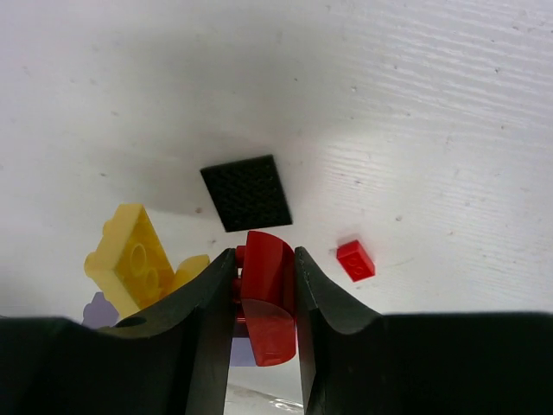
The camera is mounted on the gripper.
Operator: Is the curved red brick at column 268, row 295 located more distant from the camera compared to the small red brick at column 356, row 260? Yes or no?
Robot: no
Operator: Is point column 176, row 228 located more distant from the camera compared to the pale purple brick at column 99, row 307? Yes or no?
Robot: yes
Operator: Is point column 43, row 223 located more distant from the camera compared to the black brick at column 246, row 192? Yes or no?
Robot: yes
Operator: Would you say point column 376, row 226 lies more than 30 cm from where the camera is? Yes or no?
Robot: no
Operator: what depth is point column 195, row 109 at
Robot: 19.3 cm
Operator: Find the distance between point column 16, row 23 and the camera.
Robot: 18.5 cm
